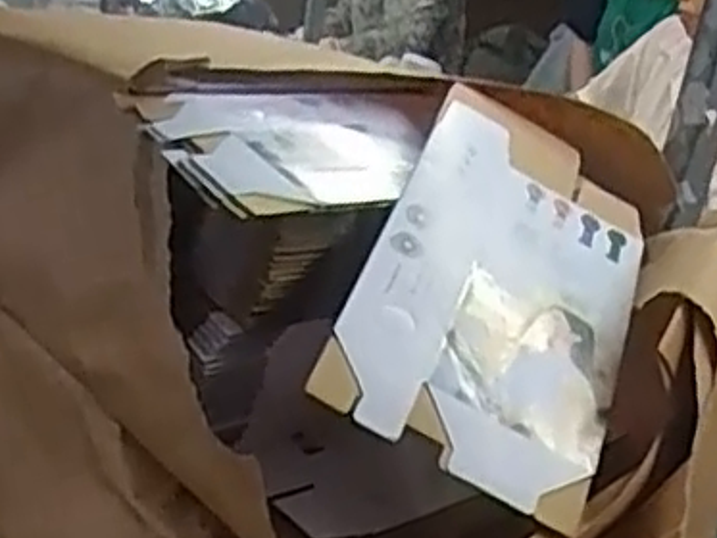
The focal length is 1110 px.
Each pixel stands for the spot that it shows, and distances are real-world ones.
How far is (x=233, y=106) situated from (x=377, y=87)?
10.0cm

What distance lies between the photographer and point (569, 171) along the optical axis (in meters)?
0.670

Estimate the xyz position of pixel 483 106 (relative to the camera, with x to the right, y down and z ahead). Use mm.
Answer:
(76, -99, 674)

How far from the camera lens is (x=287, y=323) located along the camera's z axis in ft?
1.951

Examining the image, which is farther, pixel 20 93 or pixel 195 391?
pixel 20 93

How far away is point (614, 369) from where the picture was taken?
1.915 ft

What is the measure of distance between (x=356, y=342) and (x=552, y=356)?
110 mm

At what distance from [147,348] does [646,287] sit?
0.894 ft

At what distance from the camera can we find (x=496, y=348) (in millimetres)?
544

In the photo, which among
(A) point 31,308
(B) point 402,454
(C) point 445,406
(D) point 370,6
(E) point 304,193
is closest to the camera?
(C) point 445,406

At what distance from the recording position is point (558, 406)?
53.7cm

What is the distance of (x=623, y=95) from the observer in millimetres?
1940

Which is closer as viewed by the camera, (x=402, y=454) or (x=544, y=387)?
(x=544, y=387)

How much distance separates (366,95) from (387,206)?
0.514 ft

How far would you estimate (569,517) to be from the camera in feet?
1.659

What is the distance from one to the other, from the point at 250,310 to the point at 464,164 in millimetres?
146

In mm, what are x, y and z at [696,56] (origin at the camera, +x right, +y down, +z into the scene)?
(238, -150, 775)

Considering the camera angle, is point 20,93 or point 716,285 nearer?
point 716,285

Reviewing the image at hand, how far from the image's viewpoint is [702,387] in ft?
1.735

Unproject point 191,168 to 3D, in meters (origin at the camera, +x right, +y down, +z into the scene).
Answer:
(-0.086, -0.052, 0.576)

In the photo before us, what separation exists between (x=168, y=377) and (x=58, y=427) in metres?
0.146

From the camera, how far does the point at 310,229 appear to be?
1.859ft

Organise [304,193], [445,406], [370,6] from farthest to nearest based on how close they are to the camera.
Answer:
[370,6]
[304,193]
[445,406]
